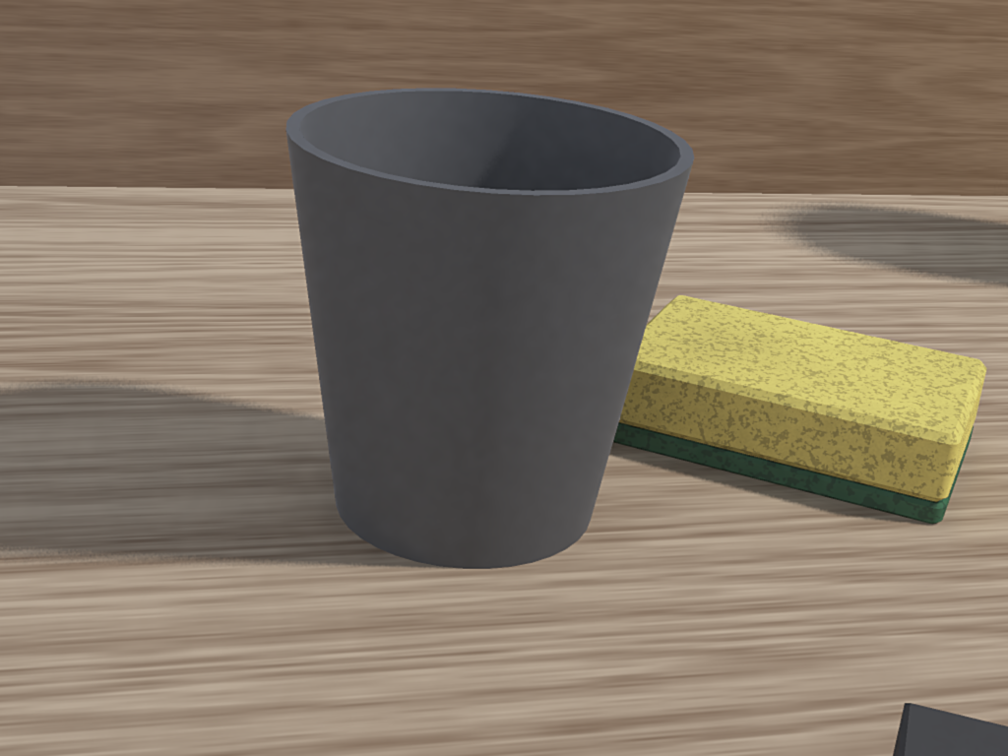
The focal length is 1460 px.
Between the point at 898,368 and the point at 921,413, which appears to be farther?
the point at 898,368

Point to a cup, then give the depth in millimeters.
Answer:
[477,307], 300 millimeters

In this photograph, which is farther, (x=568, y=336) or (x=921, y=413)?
(x=921, y=413)

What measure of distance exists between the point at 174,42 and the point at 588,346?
0.575 m

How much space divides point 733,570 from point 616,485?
1.83 inches

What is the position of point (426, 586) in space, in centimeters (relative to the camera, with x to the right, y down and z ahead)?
(-1.7, 4.7, 32.8)

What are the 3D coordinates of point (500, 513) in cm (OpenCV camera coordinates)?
(-0.1, 3.0, 32.9)

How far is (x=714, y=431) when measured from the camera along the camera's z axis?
0.388 m

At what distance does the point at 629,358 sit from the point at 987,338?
0.219 metres

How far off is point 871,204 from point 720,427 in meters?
0.291

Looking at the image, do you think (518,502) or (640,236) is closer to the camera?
(640,236)

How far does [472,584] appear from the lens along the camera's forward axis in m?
0.330

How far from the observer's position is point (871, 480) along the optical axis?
375 mm

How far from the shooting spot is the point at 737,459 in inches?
15.29

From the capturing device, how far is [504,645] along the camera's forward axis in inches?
12.17

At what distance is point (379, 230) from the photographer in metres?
0.297

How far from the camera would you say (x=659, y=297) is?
0.513m

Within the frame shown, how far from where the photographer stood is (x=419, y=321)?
30.4 cm
